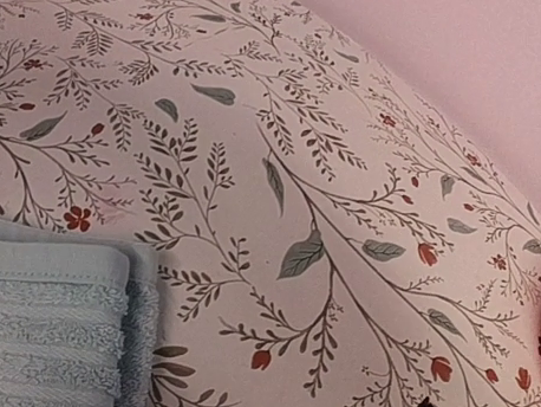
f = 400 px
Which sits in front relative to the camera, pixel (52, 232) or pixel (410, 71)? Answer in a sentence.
Between pixel (52, 232) and pixel (410, 71), the lens is nearest to pixel (52, 232).
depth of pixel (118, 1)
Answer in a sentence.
From the viewpoint of this photo, pixel (118, 1) is 32cm away.
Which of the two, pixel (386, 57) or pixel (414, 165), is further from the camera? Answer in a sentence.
Ranking pixel (386, 57) and pixel (414, 165) by depth, the farther comes out as pixel (386, 57).
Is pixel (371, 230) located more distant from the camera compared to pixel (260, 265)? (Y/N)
Y
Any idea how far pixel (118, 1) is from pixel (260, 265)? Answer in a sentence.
Taking depth into account, pixel (118, 1) and pixel (260, 265) are 28cm apart.
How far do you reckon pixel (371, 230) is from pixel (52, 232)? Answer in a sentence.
Measured in 3D, the distance from pixel (371, 230) to pixel (52, 232) is 17cm.
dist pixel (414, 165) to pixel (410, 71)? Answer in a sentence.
A string stretched from pixel (414, 165) to pixel (410, 71) would measure 15cm.
